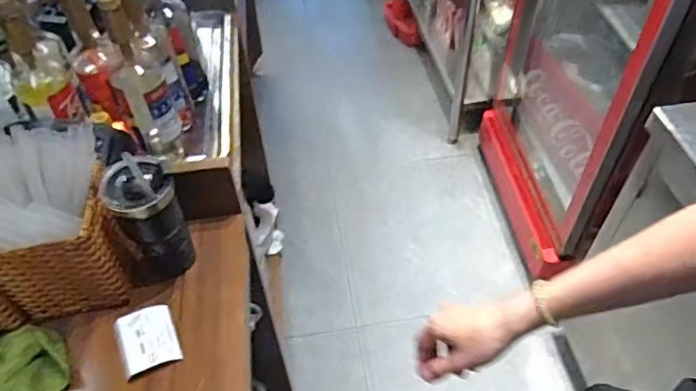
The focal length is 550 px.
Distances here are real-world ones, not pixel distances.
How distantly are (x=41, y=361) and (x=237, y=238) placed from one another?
272mm

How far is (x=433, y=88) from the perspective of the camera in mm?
2253

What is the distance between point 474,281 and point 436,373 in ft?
3.876

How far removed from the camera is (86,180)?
62.0 cm

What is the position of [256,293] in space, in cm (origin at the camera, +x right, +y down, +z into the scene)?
(-16.1, 17.3, 96.8)

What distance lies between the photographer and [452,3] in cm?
195.8

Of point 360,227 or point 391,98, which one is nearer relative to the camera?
point 360,227

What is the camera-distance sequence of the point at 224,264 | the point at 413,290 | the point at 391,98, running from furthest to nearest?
the point at 391,98
the point at 413,290
the point at 224,264

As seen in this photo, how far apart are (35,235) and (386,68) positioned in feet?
6.321

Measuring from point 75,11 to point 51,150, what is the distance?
1.010ft

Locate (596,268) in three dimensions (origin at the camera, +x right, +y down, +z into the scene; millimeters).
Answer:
(209, 61, 465)

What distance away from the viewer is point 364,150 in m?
2.002

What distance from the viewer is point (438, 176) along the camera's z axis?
6.358 ft

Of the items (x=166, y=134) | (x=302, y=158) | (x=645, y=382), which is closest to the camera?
(x=166, y=134)

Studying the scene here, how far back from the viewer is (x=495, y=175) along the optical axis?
1.874 m

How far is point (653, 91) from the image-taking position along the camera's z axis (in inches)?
43.03

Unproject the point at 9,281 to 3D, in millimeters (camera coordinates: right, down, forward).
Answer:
(-383, 97, 624)

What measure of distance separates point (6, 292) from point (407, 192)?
1.416 m

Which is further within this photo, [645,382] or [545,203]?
[545,203]

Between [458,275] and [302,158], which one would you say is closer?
[458,275]

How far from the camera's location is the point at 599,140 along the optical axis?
48.11 inches

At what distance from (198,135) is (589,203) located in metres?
0.934

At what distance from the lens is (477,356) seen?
535 mm
